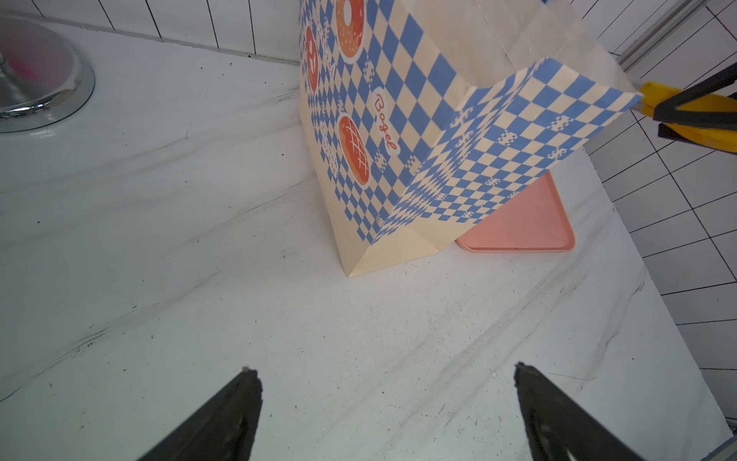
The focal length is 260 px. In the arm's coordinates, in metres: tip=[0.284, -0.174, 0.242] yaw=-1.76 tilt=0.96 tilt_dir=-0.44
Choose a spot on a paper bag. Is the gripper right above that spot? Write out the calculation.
Paper bag: pixel (451, 97)
Where the gripper would land: (311, 369)
Error right in the image ≈ 0.015 m
Error up in the image ≈ 0.095 m
Image right, in the arm's axes = (cos(yaw), sin(yaw)) = (cos(-1.76), sin(-1.76)) = (-0.188, -0.982)
Image up, in the arm's axes = (-sin(yaw), cos(yaw)) = (0.982, -0.188)
Move = error right × image right + error up × image up = 0.015 × (-0.188, -0.982) + 0.095 × (0.982, -0.188) = (0.090, -0.033) m
Goal = tip + move = (0.284, -0.174) + (0.090, -0.033) = (0.374, -0.207) m
Length of the move = √(0.090² + (-0.033)²) = 0.096 m
Lined up (within 0.02 m)? 0.096 ≥ 0.02, so no
